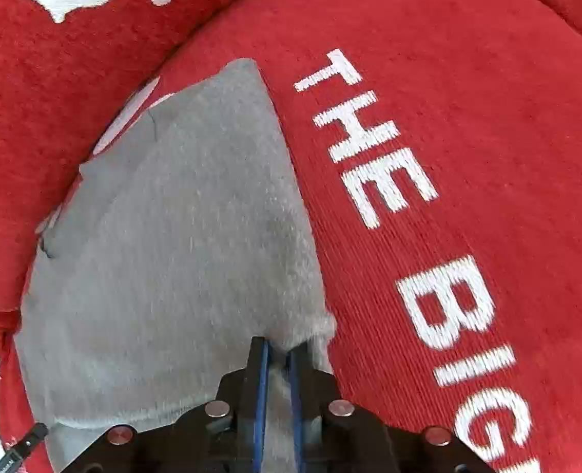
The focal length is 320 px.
Prompt: Check if point (39, 275) is closer to camera than point (408, 167).
Response: no

Prompt: is point (306, 321) behind point (199, 253) depth-wise
Response: no

Prompt: Tell me how far it is between point (547, 264) and point (407, 83).
Response: ~11.1cm

